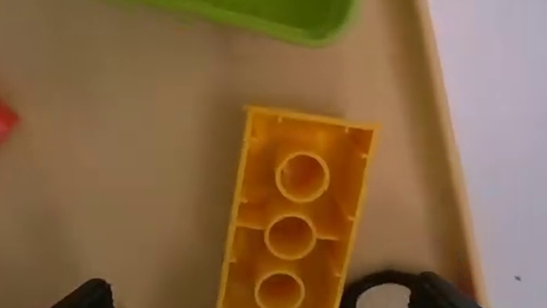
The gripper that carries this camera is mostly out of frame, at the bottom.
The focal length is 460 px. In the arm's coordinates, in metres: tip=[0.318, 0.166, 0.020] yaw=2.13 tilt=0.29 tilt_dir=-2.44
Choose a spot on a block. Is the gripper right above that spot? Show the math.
Block: pixel (303, 162)
Where the gripper would land: (266, 246)
Error right in the picture: about 0.010 m
Error up in the picture: about 0.021 m
Picture right, in the arm's axes = (cos(yaw), sin(yaw)) = (cos(2.13), sin(2.13)) = (-0.531, 0.848)
Picture up, in the arm's axes = (-sin(yaw), cos(yaw)) = (-0.848, -0.531)
Move = error right * picture right + error up * picture up = 0.010 * (-0.531, 0.848) + 0.021 * (-0.848, -0.531) = (-0.023, -0.003) m
Target = tip + move = (0.318, 0.166) + (-0.023, -0.003) = (0.295, 0.163) m
Length of the move = sqrt((-0.023)^2 + (-0.003)^2) = 0.023 m
Lined up (within 0.02 m)? 0.023 >= 0.02, so no
